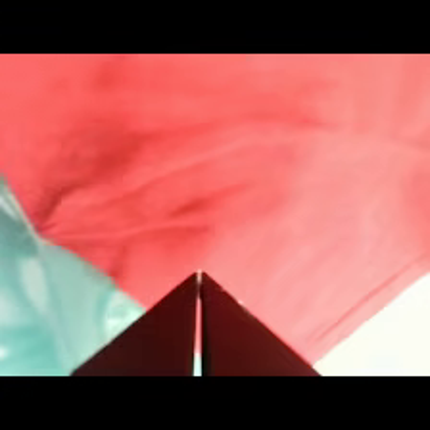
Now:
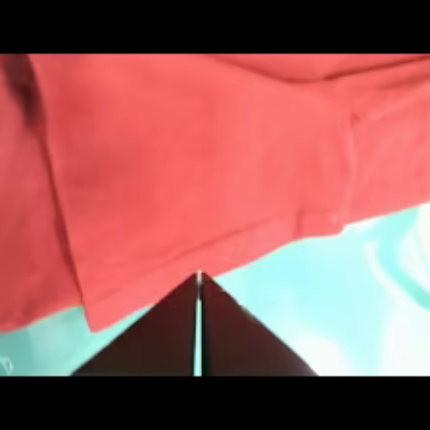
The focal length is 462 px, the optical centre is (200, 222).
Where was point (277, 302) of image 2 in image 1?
out of view
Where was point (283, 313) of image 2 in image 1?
out of view
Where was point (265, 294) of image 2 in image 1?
out of view
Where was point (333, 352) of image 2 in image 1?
out of view
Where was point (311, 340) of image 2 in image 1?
out of view
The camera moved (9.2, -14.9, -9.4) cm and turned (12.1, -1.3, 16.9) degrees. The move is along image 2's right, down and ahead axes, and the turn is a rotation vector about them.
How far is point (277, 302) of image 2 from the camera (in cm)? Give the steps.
Same point in image 1: out of view, so can't triangulate
Depth by eye ~ 36.6 cm
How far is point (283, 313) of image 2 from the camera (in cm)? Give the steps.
Same point in image 1: out of view, so can't triangulate
Depth by eye ~ 37.2 cm
